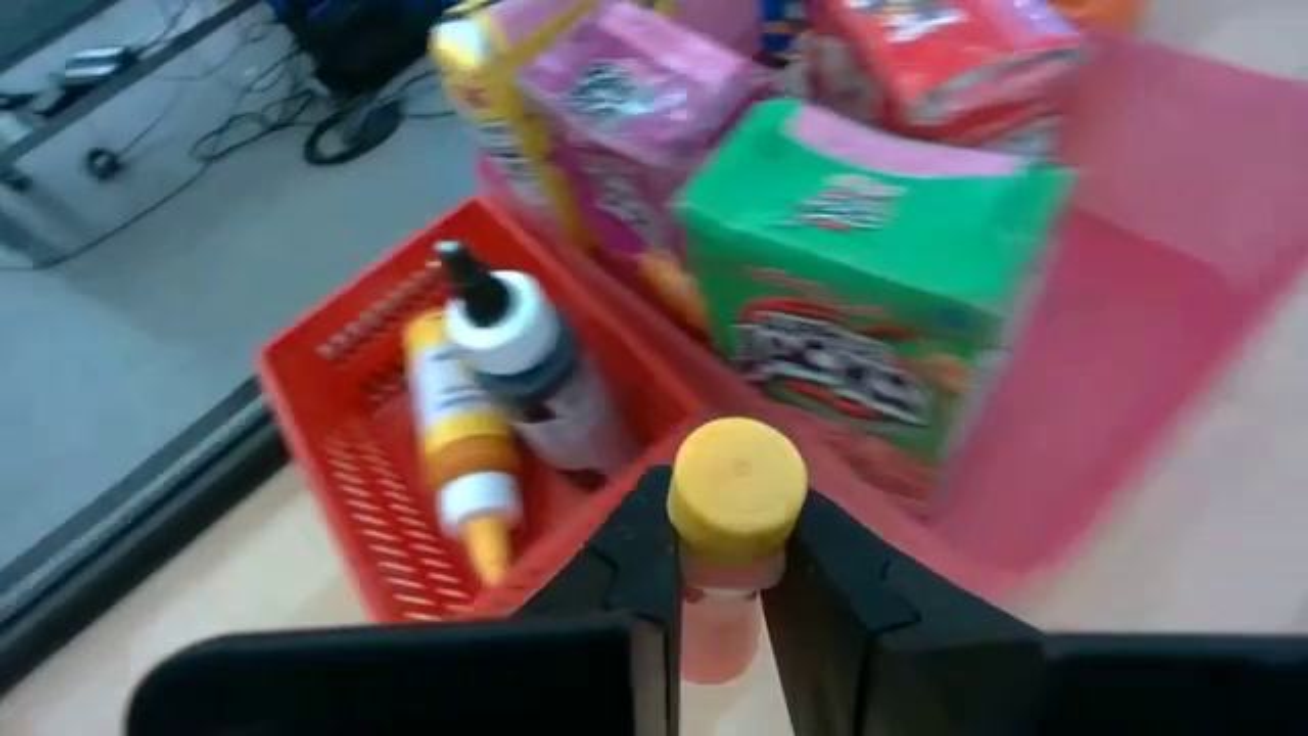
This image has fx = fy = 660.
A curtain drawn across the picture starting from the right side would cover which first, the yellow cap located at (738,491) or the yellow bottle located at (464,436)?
the yellow cap
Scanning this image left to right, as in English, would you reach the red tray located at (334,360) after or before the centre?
before
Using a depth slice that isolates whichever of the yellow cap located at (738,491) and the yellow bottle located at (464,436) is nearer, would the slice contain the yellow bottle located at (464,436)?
no
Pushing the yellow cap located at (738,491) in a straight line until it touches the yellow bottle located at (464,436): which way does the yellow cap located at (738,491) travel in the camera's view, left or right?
left
